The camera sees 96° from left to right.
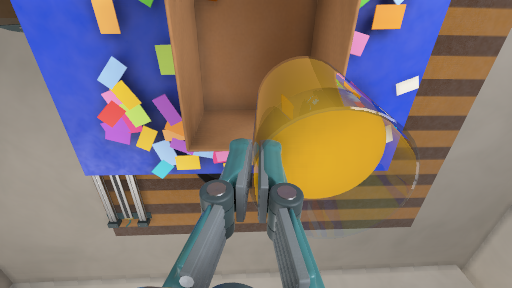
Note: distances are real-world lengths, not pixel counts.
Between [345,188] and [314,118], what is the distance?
64mm

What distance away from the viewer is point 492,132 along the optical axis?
57.93 inches

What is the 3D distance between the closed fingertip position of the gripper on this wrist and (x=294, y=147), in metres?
0.037

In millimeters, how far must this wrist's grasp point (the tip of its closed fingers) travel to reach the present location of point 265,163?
18

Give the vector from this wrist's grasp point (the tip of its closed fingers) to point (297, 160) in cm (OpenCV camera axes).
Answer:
(3.0, -0.3, 2.7)

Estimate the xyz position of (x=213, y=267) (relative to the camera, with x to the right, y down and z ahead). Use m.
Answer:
(-0.017, 0.048, 0.091)

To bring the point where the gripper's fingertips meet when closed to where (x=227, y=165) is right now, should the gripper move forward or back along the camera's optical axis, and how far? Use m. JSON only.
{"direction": "back", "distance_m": 0.017}

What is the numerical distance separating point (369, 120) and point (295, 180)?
0.065m

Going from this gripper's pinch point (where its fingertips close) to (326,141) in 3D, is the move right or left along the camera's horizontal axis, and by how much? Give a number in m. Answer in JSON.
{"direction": "right", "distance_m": 0.048}

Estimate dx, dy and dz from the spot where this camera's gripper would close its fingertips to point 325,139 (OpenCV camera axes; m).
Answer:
(0.047, -0.018, 0.018)

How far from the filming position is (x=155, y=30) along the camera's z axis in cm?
44.9

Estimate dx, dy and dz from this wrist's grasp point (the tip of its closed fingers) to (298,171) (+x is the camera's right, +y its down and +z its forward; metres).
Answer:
(0.031, 0.005, 0.031)

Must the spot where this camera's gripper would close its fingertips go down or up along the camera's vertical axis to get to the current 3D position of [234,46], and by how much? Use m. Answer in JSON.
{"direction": "up", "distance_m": 0.210}

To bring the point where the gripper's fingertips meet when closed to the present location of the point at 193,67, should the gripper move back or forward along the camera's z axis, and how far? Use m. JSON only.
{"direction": "forward", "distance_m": 0.281}

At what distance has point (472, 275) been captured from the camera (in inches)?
84.01

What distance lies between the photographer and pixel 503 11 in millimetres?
1121

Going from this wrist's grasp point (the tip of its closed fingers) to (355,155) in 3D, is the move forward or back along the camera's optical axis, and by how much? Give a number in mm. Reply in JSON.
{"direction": "forward", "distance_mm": 23}

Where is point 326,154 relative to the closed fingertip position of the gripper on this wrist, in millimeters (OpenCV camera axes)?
(49, -7, 23)

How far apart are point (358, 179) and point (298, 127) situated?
0.062m

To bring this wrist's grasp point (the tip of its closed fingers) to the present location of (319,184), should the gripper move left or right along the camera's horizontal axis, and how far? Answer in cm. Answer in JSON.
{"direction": "right", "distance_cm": 4.8}
